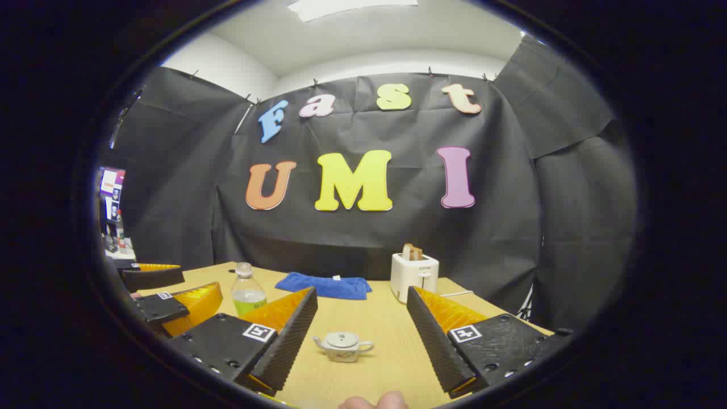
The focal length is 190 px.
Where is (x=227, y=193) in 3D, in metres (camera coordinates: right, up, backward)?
(-0.881, 0.217, -0.987)

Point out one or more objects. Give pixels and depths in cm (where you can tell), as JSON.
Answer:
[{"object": "bottle", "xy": [248, 297]}, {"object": "cloth", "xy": [325, 285], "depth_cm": 69.7}, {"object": "teapot", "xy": [343, 346], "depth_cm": 24.0}]

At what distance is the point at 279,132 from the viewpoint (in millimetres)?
1020

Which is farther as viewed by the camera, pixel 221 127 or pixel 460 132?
pixel 221 127

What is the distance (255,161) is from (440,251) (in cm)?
123.0

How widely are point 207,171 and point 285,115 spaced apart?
2.285ft

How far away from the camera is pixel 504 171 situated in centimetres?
67.1

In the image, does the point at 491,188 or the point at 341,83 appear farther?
the point at 341,83

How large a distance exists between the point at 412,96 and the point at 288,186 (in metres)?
0.938

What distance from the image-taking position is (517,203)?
647 mm

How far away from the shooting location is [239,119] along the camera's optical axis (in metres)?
1.062

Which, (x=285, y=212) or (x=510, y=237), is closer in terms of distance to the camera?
(x=510, y=237)

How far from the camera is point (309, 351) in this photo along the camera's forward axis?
0.893 ft

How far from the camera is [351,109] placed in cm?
92.9

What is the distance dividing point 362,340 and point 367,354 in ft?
0.199

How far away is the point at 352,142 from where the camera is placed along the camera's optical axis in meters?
0.890

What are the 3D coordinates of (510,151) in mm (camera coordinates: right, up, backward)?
(757, 409, -656)

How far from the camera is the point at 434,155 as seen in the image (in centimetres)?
77.4
